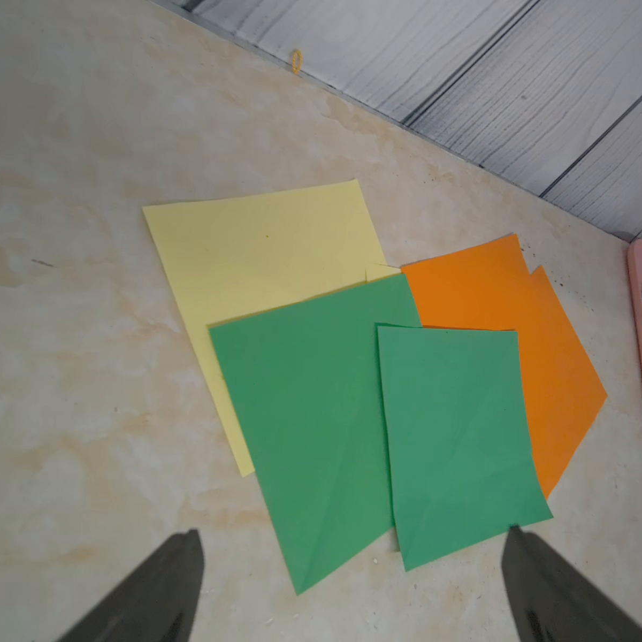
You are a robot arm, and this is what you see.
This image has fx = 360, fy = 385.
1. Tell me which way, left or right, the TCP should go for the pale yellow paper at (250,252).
left
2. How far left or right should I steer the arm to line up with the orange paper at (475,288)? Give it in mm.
right 146 mm
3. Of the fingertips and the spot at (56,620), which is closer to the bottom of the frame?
the spot at (56,620)
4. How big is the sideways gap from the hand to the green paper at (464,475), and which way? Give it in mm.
right 115 mm
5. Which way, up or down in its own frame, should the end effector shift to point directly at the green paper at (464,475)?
down
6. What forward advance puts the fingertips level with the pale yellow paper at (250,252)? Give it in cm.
21.8 cm
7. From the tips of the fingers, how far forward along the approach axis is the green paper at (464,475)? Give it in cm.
18.4 cm
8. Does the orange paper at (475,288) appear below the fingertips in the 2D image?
no
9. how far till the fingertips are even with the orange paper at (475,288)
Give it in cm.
31.2 cm
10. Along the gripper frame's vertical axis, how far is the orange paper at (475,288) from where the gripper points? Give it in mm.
down 45 mm
